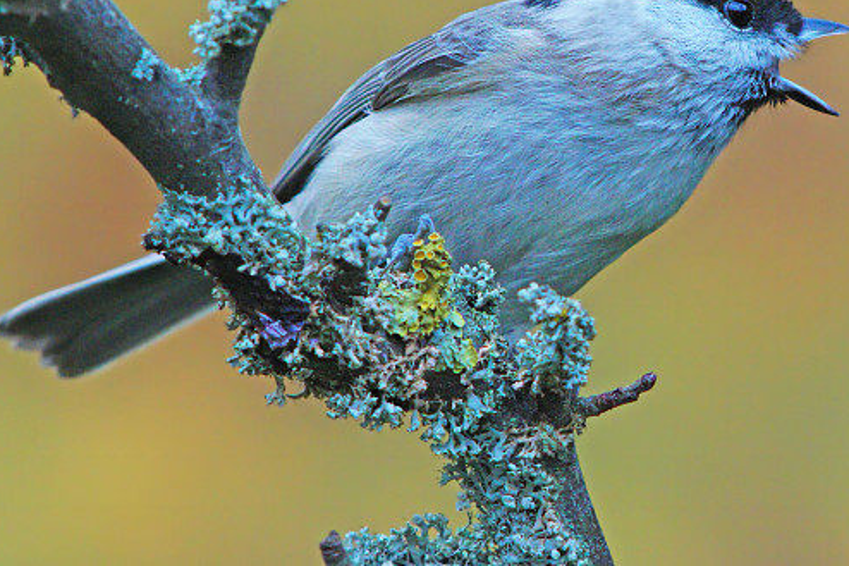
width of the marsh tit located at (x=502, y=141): 37 millimeters.
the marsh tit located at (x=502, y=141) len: 112 millimeters.
